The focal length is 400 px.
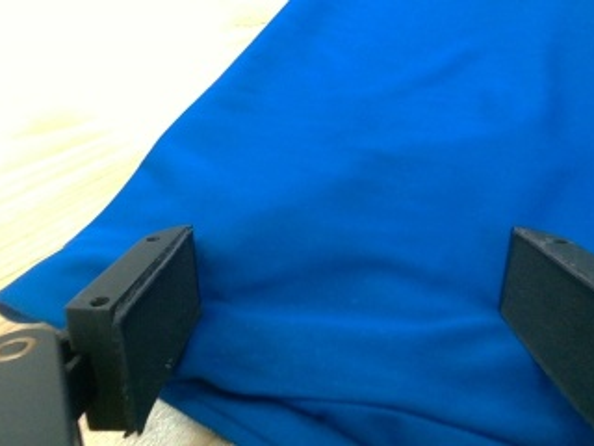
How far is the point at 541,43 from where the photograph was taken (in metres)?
0.15

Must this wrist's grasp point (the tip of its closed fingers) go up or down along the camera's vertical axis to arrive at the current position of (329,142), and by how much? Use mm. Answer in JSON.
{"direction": "up", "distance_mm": 31}

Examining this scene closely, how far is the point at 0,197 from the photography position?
0.443ft

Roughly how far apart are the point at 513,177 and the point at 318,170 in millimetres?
54

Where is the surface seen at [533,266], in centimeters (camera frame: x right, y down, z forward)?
(4.8, 0.9, 7.9)

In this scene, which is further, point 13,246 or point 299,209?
point 13,246

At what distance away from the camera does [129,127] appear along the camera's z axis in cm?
14.8

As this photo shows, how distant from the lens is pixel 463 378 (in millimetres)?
81

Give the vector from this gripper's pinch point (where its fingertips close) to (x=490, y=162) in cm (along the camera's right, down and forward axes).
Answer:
(4.0, -2.4, 0.0)

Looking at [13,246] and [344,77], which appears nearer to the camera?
[13,246]

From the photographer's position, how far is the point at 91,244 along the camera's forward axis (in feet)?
0.33

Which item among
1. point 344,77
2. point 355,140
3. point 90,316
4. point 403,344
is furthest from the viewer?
point 344,77

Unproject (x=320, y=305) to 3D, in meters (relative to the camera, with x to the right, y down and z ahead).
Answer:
(0.005, 0.019, 0.092)

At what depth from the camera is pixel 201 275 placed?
97 millimetres

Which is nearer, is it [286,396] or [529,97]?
[286,396]

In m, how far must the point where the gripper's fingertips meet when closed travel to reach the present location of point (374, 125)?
0.04

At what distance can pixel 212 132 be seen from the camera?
0.422ft

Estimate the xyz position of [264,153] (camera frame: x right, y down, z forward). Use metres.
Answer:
(-0.010, -0.021, 0.121)

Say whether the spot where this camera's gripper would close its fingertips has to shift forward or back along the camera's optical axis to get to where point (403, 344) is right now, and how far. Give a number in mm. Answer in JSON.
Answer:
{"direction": "back", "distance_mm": 26}

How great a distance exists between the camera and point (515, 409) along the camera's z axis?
0.255ft

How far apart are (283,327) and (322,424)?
0.02 metres

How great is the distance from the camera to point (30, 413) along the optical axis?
0.05 meters

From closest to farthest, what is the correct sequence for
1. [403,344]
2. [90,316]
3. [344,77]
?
[90,316]
[403,344]
[344,77]

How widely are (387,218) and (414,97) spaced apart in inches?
2.23

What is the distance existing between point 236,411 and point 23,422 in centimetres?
4.1

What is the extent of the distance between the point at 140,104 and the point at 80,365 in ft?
0.38

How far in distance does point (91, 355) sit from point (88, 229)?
0.165 ft
